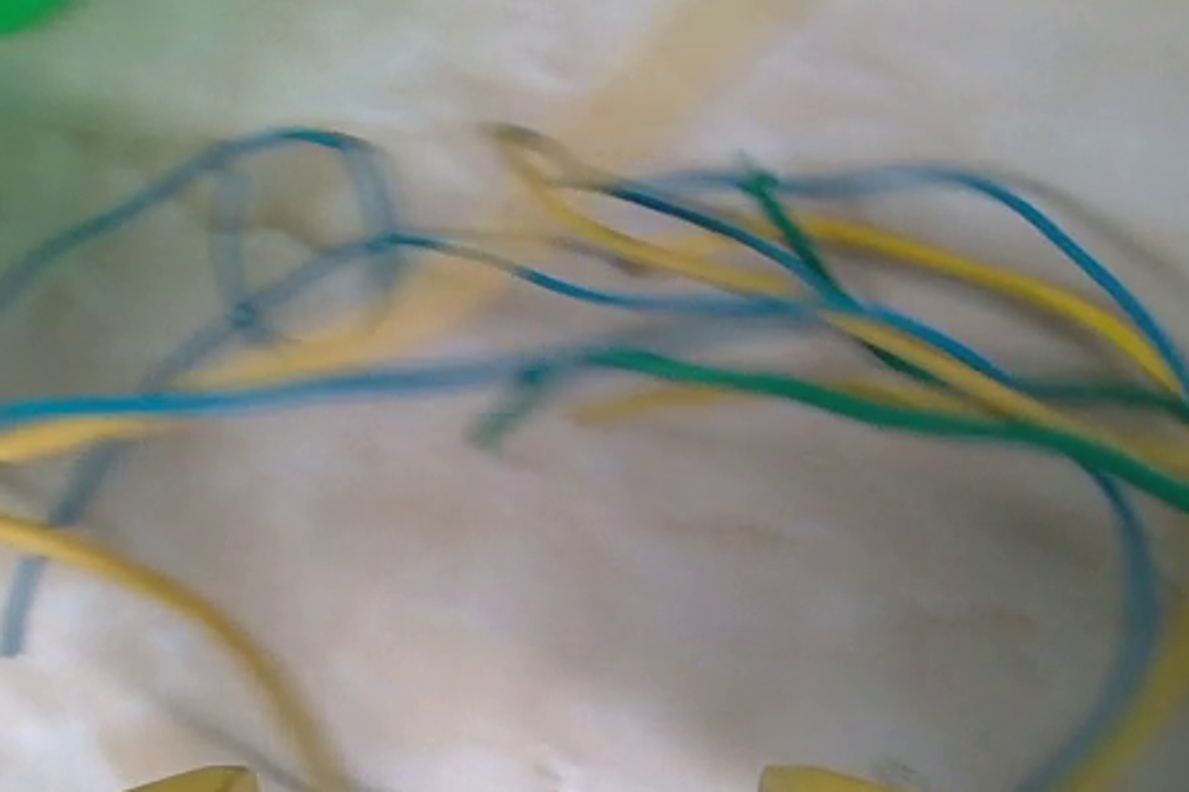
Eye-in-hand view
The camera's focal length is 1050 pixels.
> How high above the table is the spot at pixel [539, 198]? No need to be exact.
Its height is 0.00 m.
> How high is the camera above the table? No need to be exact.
The camera is at 0.17 m.
